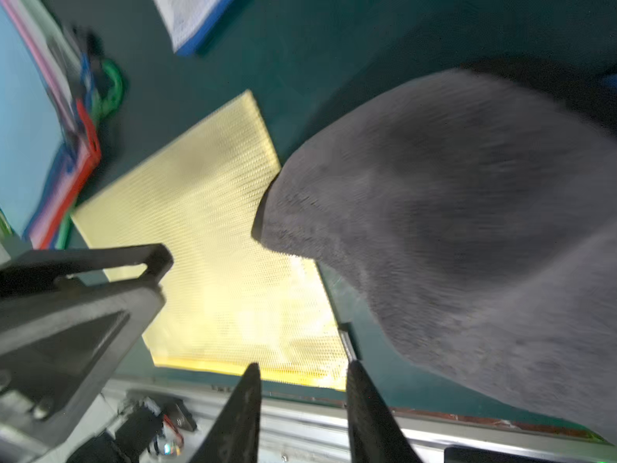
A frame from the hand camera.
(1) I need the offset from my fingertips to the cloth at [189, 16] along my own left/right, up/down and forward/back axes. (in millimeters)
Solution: left by 75 mm, up by 130 mm and forward by 153 mm
